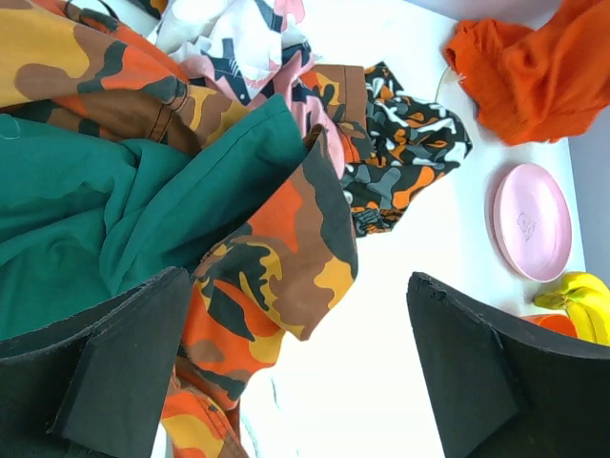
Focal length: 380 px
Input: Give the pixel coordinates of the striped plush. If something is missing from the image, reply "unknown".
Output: unknown
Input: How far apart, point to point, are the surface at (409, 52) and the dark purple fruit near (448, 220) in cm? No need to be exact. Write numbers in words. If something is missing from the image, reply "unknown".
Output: unknown
Input: Where in the image can you see a teal cloth? If something is missing from the image, reply "unknown".
Output: (96, 210)
Input: How much farther than the surface at (130, 307) is the surface at (119, 150) from the camera in cm? No need to be exact. Write numbers in words.
Output: fifteen centimetres
Input: The surface at (360, 442) or the surface at (529, 319), which one's closer?
Output: the surface at (360, 442)
